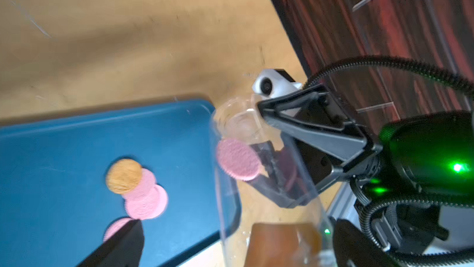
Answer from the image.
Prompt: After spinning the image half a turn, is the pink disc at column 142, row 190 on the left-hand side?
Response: No

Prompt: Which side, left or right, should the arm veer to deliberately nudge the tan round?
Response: Left

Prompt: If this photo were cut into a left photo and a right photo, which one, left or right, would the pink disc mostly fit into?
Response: Left

